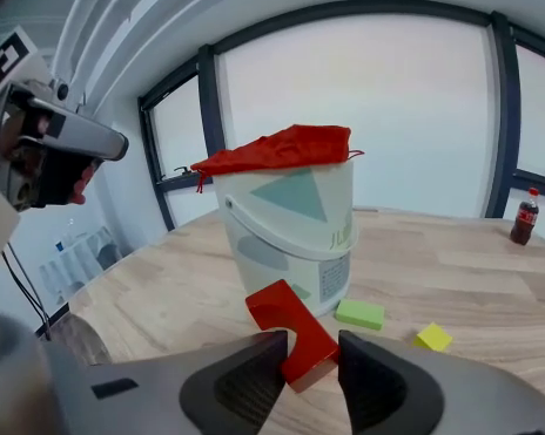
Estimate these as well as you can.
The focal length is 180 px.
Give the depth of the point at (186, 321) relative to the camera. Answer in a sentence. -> The estimated depth of the point at (186, 321) from the camera is 24.6 cm.
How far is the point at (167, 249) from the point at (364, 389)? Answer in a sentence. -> Taking depth into account, the point at (167, 249) and the point at (364, 389) are 62.2 cm apart.
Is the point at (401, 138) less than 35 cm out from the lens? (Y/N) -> N
